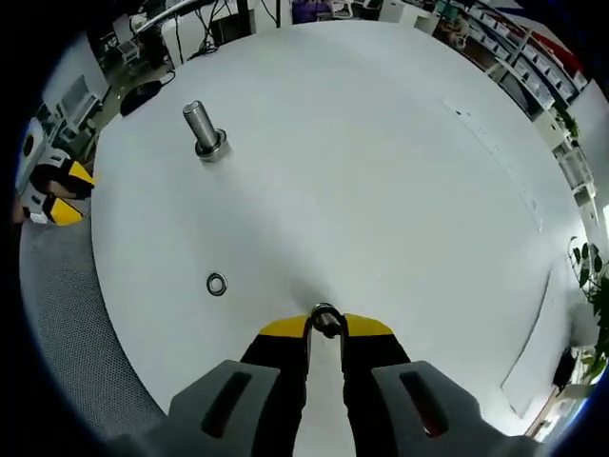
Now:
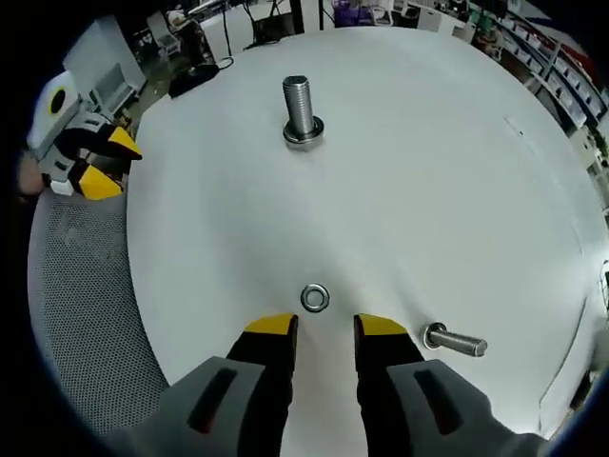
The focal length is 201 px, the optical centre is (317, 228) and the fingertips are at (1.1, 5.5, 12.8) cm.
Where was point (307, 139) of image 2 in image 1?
[214, 151]
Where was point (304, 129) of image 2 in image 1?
[210, 142]
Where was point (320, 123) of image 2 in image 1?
[223, 134]
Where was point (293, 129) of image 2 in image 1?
[201, 143]
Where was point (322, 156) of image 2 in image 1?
[229, 164]
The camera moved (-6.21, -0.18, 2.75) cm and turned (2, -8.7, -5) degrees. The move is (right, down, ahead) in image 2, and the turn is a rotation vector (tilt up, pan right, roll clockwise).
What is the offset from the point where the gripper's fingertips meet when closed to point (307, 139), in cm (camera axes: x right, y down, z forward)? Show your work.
In image 1: (214, 151)
Lens distortion: too large to triangulate
Estimated depth ~ 15.8 cm
Right of the camera ~ -0.8 cm
Down from the camera ~ -7.5 cm
Offset = (right, down, depth) - fingertips = (-0.8, -7.5, 15.8) - (1.1, 5.5, 12.8) = (-1.9, -13.0, 3.0) cm
Between the fingers? no
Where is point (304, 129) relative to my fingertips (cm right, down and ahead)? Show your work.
In image 1: (210, 142)
Lens distortion: too large to triangulate
Estimated depth ~ 15.5 cm
Right of the camera ~ -1.0 cm
Down from the camera ~ -8.4 cm
Offset = (right, down, depth) - fingertips = (-1.0, -8.4, 15.5) - (1.1, 5.5, 12.8) = (-2.1, -13.9, 2.7) cm
Between the fingers? no
